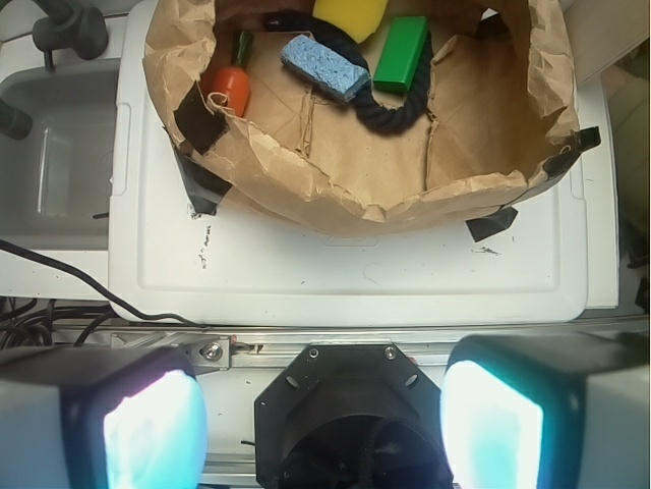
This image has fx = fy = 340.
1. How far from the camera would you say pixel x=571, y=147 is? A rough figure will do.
Roughly 154 millimeters.
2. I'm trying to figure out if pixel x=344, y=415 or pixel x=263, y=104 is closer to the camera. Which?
Pixel x=344, y=415.
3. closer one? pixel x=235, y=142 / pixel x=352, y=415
Pixel x=235, y=142.
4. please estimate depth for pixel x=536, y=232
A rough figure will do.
Roughly 276 millimeters.
